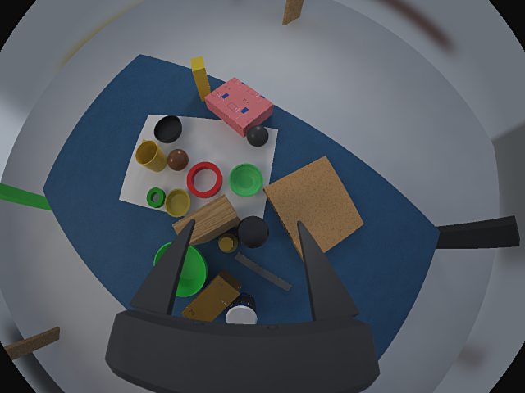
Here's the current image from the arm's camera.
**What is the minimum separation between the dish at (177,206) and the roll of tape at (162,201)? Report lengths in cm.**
0.8 centimeters.

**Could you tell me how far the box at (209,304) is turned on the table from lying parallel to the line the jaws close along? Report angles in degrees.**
48 degrees.

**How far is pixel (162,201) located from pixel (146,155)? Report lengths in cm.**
16.2 centimeters.

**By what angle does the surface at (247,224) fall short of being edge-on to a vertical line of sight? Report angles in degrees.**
89 degrees.

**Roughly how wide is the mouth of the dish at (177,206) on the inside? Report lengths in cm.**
7.5 centimeters.

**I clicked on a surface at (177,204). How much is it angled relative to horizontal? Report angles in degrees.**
0 degrees.

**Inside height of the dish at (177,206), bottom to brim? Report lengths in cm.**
1.6 centimeters.

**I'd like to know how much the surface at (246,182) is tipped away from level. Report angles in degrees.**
0 degrees.

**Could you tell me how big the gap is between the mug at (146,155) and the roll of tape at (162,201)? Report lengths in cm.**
5.3 centimeters.

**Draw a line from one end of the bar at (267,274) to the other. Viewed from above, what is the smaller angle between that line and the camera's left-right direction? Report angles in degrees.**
34 degrees.

